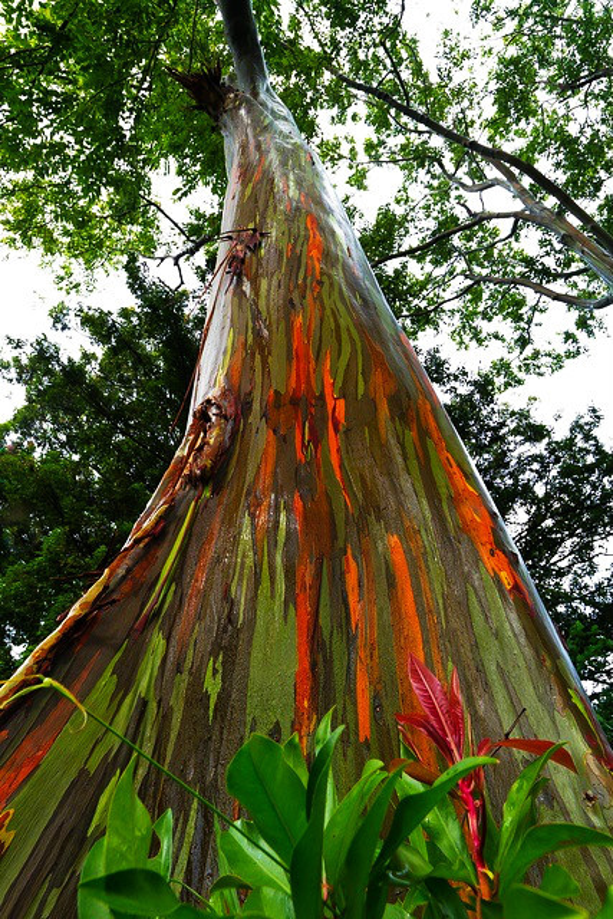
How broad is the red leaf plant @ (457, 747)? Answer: 15.4cm
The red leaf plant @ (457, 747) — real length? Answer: 25.7cm
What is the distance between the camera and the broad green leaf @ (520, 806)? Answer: 55.9cm
